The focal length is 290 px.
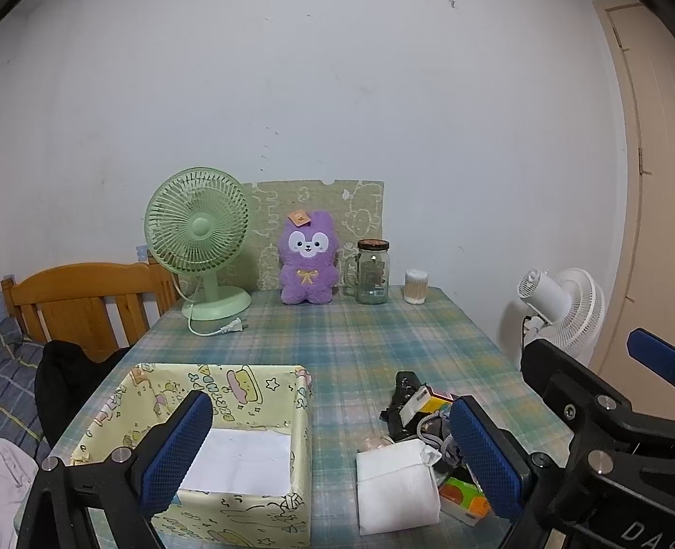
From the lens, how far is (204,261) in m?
0.537

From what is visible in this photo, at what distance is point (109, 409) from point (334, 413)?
26.5 centimetres

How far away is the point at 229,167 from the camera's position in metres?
0.673

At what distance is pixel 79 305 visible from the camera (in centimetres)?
69.1

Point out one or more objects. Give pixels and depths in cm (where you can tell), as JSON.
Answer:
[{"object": "open yellow cartoon-printed fabric box", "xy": [211, 443]}, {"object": "handle", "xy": [348, 272]}, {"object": "purple plush bunny", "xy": [309, 266], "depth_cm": 66.0}, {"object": "mint-green desk fan", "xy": [199, 237], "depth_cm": 50.6}]

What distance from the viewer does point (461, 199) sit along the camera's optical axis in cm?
74.5

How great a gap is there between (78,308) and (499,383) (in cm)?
116.5

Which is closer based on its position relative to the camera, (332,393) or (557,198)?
(332,393)

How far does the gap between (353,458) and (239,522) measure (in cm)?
16.0

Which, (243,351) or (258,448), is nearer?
(258,448)

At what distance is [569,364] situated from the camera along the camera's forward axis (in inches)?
2.66

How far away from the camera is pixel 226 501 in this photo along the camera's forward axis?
13.1 centimetres

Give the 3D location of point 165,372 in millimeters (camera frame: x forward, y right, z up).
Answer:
(265, -186, -101)

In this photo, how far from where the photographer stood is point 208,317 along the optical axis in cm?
59.9

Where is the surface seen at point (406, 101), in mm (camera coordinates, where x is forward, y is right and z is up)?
(659, 181, 459)

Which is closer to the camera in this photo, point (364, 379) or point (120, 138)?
point (364, 379)

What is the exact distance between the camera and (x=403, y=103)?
2.171 ft

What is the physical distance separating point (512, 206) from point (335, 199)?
0.530 meters
